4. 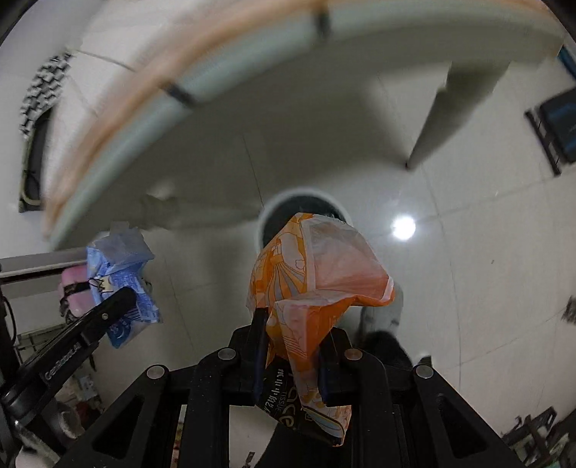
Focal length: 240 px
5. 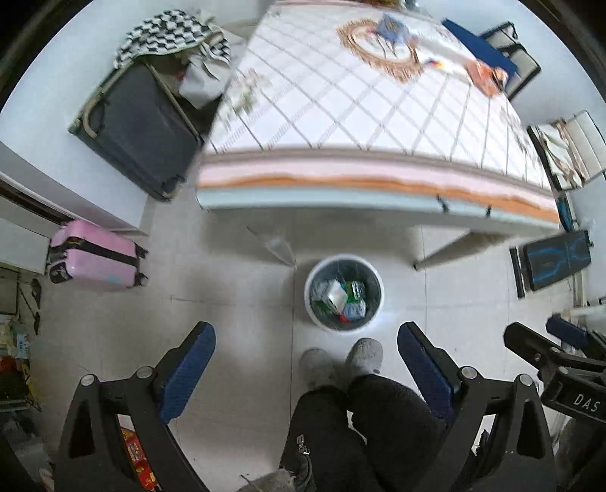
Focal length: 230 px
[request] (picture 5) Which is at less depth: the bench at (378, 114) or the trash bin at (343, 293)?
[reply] the bench
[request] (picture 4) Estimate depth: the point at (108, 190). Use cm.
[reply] 17.2 centimeters
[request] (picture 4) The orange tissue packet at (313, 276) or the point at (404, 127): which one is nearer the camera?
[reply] the orange tissue packet at (313, 276)
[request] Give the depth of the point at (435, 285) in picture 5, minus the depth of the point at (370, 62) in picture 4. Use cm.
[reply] 23.3 centimeters
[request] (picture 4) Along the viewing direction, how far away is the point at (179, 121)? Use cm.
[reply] 13.4 centimeters
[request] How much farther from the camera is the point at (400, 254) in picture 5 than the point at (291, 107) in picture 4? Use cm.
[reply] 16.2 centimeters
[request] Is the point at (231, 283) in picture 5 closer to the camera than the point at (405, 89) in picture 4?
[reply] no
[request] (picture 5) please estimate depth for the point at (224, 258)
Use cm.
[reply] 99.1 centimeters
